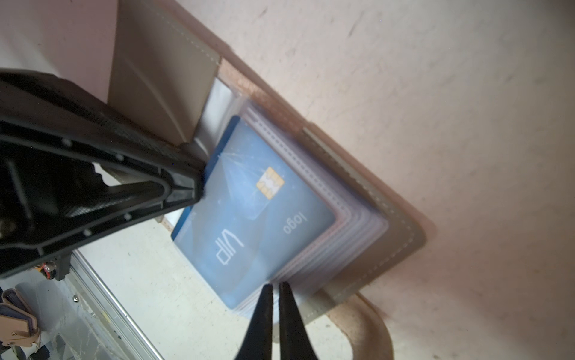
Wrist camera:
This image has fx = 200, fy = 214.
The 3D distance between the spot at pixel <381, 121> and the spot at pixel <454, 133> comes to 2 cm.
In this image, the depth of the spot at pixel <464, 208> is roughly 7 cm.
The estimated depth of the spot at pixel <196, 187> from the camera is 10 cm.
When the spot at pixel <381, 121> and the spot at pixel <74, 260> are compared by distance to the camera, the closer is the spot at pixel <381, 121>.
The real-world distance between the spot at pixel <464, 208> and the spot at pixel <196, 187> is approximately 11 cm.
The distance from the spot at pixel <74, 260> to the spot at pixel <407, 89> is 36 cm.
